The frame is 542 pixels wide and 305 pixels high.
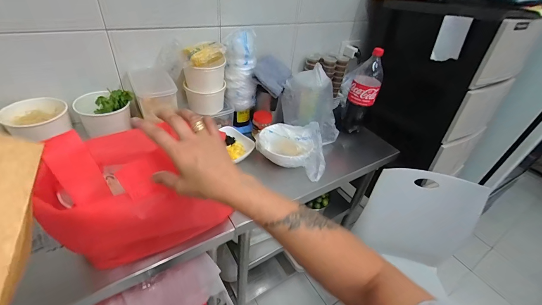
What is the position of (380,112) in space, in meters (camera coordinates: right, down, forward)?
(0.477, -0.174, 1.096)

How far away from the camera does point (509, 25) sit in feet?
2.334

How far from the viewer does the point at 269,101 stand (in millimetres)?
864

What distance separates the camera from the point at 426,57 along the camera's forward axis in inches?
33.92

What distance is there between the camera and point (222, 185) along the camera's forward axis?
0.306 metres

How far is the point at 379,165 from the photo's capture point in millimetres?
956

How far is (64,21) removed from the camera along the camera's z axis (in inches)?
23.97

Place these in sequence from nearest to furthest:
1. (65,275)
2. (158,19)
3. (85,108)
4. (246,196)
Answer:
(246,196) → (85,108) → (158,19) → (65,275)

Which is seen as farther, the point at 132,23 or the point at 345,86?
the point at 345,86

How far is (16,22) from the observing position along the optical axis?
56.4 centimetres

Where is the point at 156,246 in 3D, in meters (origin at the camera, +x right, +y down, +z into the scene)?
(-0.237, 0.193, 0.519)

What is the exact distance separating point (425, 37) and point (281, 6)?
514 millimetres

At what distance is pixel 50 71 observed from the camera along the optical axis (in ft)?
2.100

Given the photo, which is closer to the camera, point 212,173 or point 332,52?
point 212,173

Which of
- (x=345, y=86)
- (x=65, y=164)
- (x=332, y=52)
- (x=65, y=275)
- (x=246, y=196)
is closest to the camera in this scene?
(x=246, y=196)

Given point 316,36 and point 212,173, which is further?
point 316,36

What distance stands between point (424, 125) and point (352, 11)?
21.58 inches

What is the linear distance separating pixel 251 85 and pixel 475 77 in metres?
0.703

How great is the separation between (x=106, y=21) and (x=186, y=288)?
2.380ft

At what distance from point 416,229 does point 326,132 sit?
50.77 inches

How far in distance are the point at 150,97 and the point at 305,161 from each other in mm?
478

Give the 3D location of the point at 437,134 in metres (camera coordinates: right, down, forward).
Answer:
(0.613, -0.066, 0.924)

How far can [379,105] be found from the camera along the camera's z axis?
3.553 ft
